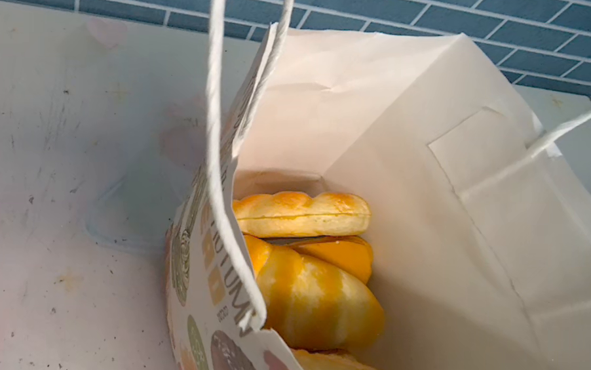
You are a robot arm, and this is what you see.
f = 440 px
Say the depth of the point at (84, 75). Around 18.4 in.
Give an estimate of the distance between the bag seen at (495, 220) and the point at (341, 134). Around 3.8 in.
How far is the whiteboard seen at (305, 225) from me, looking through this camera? There isn't a whiteboard in this view.
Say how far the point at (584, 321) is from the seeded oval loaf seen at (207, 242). This photo doesn't show any seeded oval loaf.
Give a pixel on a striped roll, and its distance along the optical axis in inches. (310, 294), 10.3 in
